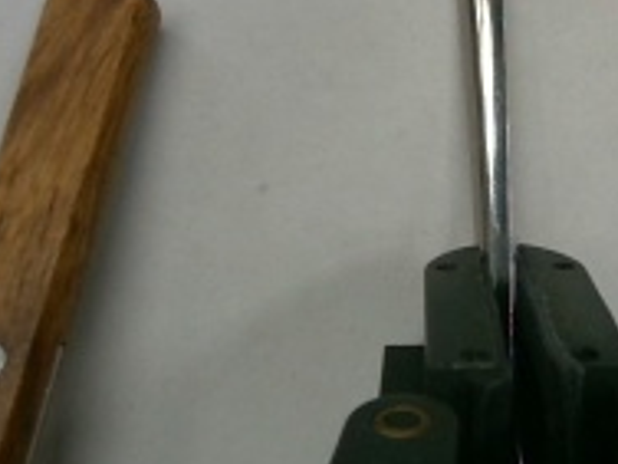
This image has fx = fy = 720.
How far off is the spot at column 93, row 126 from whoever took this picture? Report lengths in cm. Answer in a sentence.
From where the picture was taken, the spot at column 93, row 126 is about 11.2 cm away.

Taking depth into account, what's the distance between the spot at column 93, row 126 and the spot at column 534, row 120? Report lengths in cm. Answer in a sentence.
As the crow flies, the spot at column 93, row 126 to the spot at column 534, row 120 is 7.0 cm.

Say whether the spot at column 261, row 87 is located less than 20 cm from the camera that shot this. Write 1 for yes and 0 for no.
1

